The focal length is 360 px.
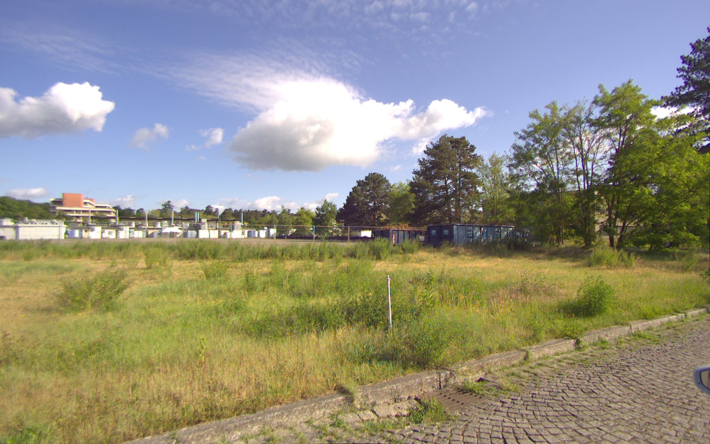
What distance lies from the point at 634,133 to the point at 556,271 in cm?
1498

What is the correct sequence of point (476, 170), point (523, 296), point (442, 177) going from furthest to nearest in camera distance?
point (442, 177), point (476, 170), point (523, 296)

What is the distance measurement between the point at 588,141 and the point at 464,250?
34.7ft

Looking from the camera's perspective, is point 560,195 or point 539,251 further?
point 560,195

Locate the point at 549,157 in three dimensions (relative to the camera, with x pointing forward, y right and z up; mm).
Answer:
(27627, 14549, 4870)

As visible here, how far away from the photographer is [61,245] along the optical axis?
18.2 m

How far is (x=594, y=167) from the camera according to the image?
86.6ft

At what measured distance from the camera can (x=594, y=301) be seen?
6142mm

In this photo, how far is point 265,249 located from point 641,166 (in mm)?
21093

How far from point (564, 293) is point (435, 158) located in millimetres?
58203

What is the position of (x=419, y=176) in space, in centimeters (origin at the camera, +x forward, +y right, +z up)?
(6143, 1035, 786)

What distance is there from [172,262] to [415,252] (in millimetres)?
11552

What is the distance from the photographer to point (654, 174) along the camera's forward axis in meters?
22.6

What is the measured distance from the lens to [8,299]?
7383 mm

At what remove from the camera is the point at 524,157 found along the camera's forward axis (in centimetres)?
2416

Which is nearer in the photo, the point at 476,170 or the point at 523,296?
the point at 523,296

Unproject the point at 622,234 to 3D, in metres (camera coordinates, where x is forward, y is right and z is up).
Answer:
(21.84, 15.86, -0.54)

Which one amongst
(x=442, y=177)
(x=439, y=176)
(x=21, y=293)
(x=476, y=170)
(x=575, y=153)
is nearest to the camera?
(x=21, y=293)

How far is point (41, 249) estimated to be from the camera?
64.5ft

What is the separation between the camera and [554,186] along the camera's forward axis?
85.5 ft

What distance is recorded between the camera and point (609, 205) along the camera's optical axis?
76.7 ft

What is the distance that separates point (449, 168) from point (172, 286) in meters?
57.8

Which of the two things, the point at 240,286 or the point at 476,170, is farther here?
the point at 476,170
